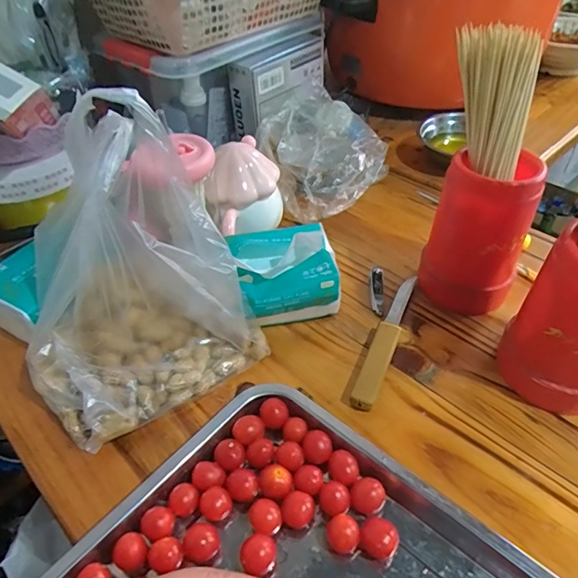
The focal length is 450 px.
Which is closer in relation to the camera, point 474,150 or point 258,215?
point 474,150

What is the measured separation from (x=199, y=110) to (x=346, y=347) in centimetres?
40.8

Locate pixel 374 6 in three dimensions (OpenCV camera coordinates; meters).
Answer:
(0.129, -0.424, 0.675)

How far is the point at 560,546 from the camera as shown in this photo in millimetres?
317

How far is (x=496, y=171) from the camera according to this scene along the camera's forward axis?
0.41 metres

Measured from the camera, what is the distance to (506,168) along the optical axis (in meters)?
0.41

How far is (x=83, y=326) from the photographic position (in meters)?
0.36

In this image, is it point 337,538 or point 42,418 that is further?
point 42,418

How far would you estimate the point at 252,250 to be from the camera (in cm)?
45.9

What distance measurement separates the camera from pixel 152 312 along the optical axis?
1.408 feet

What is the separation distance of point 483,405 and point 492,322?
10.3 cm

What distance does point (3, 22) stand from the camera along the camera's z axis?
0.58 metres

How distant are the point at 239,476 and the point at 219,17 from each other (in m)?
0.52

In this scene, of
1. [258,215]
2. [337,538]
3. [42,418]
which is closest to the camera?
[337,538]

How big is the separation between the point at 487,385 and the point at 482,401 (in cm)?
1.9

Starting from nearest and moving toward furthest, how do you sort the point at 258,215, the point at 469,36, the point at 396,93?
the point at 469,36 → the point at 258,215 → the point at 396,93

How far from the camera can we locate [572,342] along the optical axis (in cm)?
33.9

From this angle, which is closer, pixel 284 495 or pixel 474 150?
pixel 284 495

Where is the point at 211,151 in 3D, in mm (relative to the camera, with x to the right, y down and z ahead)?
(-76, -135, 440)

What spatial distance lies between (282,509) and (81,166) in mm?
302

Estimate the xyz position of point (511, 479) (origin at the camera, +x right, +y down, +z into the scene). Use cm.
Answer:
(17.4, 14.9, 35.1)

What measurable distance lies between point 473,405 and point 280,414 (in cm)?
17.1

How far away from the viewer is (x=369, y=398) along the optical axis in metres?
0.39
